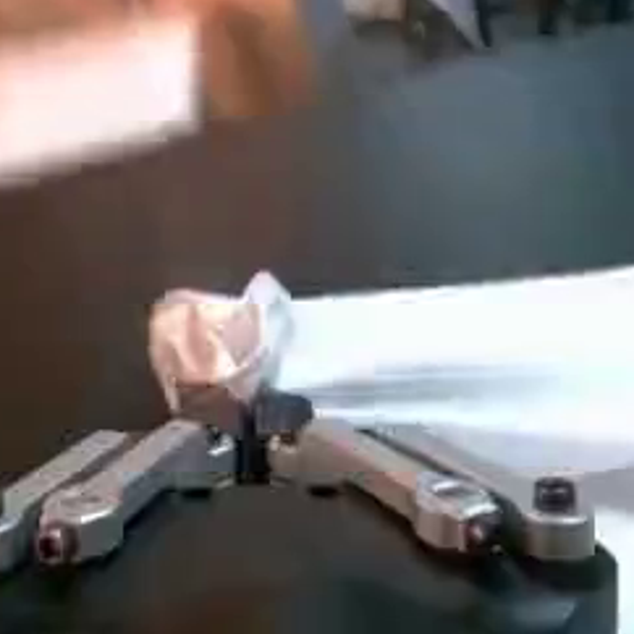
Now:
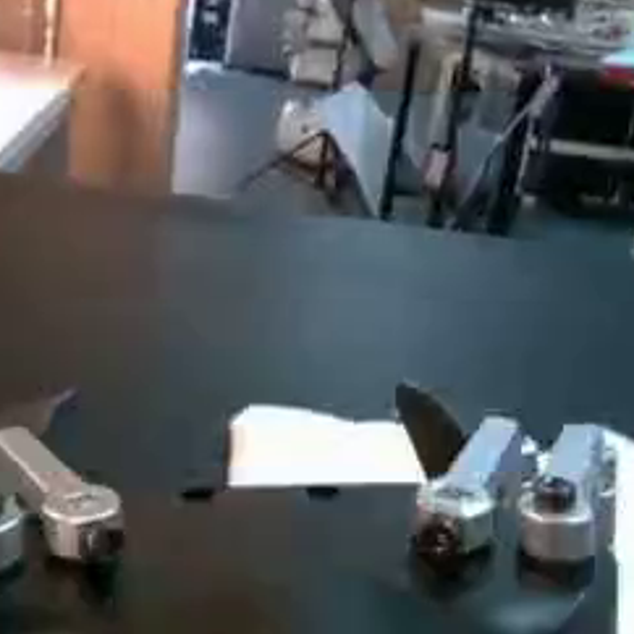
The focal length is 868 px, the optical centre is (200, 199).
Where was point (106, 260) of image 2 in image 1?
[386, 171]
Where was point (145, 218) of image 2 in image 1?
[386, 119]
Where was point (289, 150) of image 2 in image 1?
[369, 13]
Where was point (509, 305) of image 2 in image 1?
out of view
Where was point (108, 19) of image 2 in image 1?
out of view
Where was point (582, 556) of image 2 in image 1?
on the gripper
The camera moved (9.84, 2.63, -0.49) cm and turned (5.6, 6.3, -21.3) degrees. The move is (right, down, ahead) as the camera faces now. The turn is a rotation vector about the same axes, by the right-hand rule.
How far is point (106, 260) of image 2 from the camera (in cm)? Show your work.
In image 1: (386, 171)
Lens distortion: small
Without the rotation = (386, 171) rotated by (-5.6, -6.3, 21.3) degrees = (273, 305)
Parallax in x = 273 - 106 = 167 px
Pixels from centre = 273 - 200 = 73 px
Depth = (focal length · move right - pixels from centre · move ahead) / parallax = (868 · 9.84 - 73 · (-0.49)) / 167 = (8541.12 - (-35.77)) / 167 = 8576.89 / 167 = 51.4 cm
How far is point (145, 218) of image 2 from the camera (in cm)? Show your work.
In image 1: (386, 119)
Lens distortion: small
Without the rotation = (386, 119) rotated by (-5.6, -6.3, 21.3) degrees = (291, 257)
Parallax in x = 291 - 145 = 146 px
Pixels from centre = 291 - 200 = 91 px
Depth = (focal length · move right - pixels from centre · move ahead) / parallax = (868 · 9.84 - 91 · (-0.49)) / 146 = (8541.12 - (-44.59)) / 146 = 8585.71 / 146 = 58.8 cm
